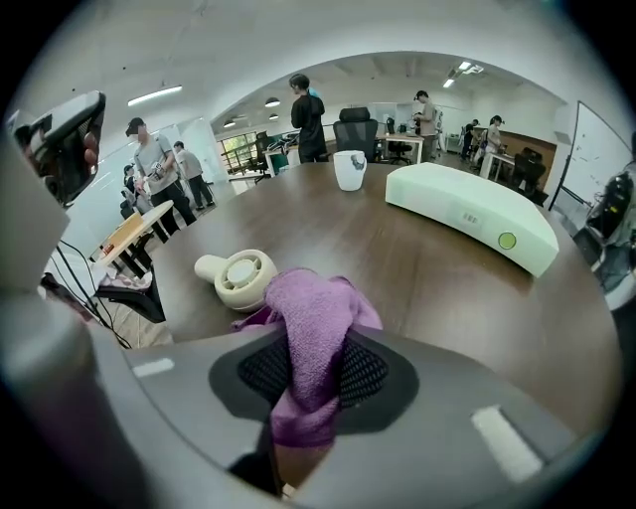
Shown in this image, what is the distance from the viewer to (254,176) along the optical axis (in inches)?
154.33

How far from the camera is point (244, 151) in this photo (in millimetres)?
4123

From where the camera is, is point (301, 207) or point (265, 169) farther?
point (265, 169)

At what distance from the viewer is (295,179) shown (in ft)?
1.80

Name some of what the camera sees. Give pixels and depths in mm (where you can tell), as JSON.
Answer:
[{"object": "cream fan", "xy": [238, 278], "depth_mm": 148}, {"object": "purple cloth", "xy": [315, 309], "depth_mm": 87}, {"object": "pale green box", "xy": [467, 223]}]

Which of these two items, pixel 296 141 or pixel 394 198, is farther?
pixel 296 141

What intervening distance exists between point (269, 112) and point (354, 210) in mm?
6202

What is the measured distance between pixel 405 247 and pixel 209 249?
0.37m

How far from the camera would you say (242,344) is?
0.06 meters

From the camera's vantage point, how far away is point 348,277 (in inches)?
7.22

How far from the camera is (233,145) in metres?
4.10

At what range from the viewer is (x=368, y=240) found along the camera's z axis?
0.752 ft

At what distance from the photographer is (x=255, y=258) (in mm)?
172

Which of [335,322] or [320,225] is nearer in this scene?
[335,322]

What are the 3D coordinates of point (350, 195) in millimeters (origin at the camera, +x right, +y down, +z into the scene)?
(81, -135, 365)

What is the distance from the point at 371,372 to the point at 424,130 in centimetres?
361.8

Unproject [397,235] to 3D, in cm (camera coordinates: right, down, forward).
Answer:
(13.0, -2.2, 22.7)

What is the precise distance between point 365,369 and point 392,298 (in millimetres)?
104
